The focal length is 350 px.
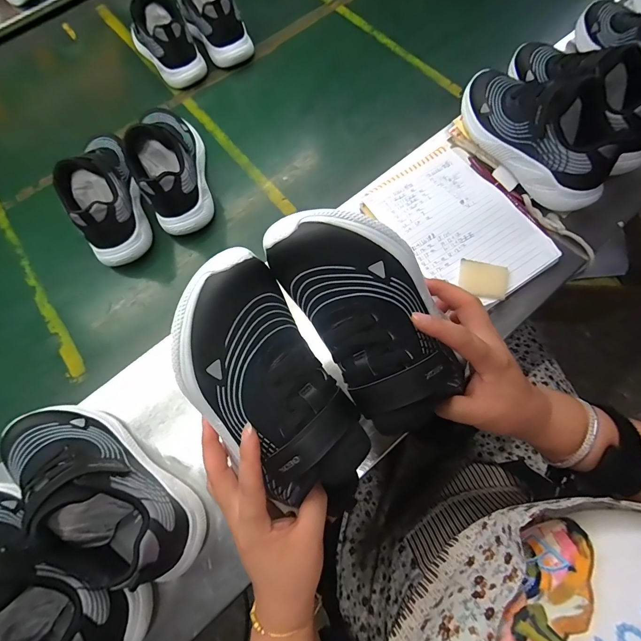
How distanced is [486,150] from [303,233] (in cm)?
36.8

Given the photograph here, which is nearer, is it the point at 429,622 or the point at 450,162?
the point at 429,622

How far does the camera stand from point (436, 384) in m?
0.25

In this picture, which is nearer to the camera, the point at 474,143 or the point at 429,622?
the point at 429,622

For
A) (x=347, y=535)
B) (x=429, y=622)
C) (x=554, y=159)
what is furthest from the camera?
(x=347, y=535)

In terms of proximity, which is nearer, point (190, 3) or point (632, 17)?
point (632, 17)

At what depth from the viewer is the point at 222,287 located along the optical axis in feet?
0.72

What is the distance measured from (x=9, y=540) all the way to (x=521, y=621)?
1.277 feet

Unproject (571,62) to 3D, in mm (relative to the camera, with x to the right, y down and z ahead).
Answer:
(308, -318, 404)

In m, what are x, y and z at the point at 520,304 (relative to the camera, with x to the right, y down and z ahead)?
(0.232, -0.020, 0.394)

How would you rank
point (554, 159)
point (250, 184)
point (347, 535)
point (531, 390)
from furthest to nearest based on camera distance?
point (250, 184)
point (347, 535)
point (554, 159)
point (531, 390)

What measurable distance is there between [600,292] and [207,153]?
1.10 meters

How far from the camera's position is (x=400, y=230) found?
16.85 inches

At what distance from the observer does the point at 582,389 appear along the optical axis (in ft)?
3.45

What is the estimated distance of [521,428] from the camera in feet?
0.88

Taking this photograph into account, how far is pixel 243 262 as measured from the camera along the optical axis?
0.733 ft

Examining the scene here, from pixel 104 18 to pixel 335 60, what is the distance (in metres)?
0.48

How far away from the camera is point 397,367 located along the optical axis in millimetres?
240

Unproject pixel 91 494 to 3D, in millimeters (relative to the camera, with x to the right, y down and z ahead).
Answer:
(-184, 139, 293)

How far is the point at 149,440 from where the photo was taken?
15.49 inches

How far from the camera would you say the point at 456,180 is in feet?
1.45

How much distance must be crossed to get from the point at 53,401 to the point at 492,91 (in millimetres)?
670

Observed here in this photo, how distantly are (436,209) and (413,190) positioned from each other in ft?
0.14
